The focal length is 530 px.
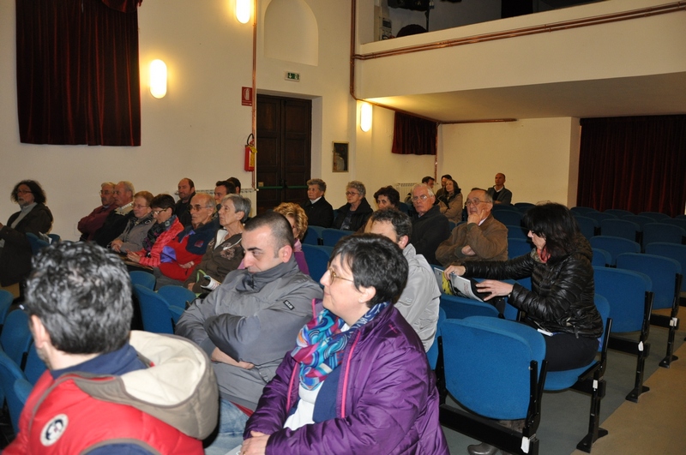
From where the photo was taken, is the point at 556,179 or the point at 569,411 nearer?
the point at 569,411

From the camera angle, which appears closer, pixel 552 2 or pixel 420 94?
pixel 420 94

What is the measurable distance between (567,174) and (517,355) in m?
10.4

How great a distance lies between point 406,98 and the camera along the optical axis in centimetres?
997

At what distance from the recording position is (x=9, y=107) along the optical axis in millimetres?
6453

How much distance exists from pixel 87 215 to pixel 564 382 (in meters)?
6.51

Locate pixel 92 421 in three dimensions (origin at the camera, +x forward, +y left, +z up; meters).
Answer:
(1.02, 0.48, -0.37)

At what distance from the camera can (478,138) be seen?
1283cm

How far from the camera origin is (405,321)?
171cm

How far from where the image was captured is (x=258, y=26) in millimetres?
8922

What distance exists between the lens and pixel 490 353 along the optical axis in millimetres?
2326

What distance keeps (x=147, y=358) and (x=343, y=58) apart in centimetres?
981

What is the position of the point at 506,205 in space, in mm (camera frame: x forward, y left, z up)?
(9195, -2836, 387)

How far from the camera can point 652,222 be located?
6.91 m

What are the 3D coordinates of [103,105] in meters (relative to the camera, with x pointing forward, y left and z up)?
(7.21, 3.26, 1.66)

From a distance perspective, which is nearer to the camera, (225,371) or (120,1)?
(225,371)

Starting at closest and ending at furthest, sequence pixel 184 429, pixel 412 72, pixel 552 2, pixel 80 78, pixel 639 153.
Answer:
pixel 184 429 → pixel 80 78 → pixel 412 72 → pixel 639 153 → pixel 552 2

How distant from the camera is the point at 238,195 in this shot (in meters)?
4.11

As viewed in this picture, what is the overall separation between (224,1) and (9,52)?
3340mm

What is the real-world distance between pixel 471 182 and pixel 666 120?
14.0ft

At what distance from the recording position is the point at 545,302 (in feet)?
8.74

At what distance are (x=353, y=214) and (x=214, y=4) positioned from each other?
4428 mm

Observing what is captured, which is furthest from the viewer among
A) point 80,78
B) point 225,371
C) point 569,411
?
point 80,78
